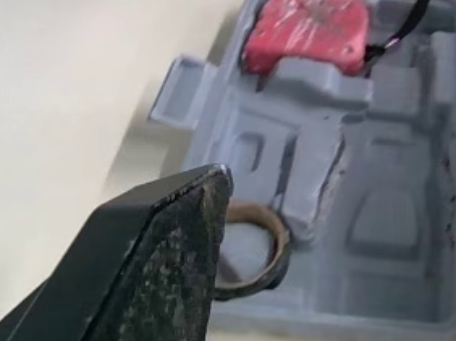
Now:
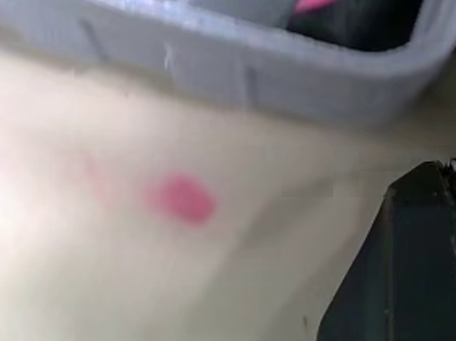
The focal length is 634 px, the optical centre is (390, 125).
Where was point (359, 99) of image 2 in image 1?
[434, 337]
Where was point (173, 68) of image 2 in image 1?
[352, 337]
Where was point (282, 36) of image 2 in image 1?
[401, 321]
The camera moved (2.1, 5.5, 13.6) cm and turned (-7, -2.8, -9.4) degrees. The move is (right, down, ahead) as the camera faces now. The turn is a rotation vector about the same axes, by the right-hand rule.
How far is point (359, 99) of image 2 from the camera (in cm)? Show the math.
Same point in image 1: (434, 337)
Lens distortion: small
Corrected for the turn = (434, 337) rotated by (7, 2.8, 9.4) degrees = (435, 261)
Parallax in y = 261 − 99 = 162 px
Pixels from centre = 261 − 125 = 136 px
Depth = (focal length × move down − pixels from centre × move ahead) / parallax = (634 × 5.5 − 136 × 13.6) / 162 = (3487 − 1849.6) / 162 = 1637.4 / 162 = 10.1 cm
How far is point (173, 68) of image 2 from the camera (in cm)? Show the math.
Same point in image 1: (352, 337)
Lens distortion: small
Corrected for the turn = (352, 337) rotated by (7, 2.8, 9.4) degrees = (357, 248)
Parallax in x = 357 − 173 = 184 px
Pixels from centre = 357 − 390 = -33 px
Depth = (focal length × move right − pixels from centre × move ahead) / parallax = (634 × 2.1 − (-33) × 13.6) / 184 = (1331.4 − (-448.8)) / 184 = 1780.2 / 184 = 9.7 cm
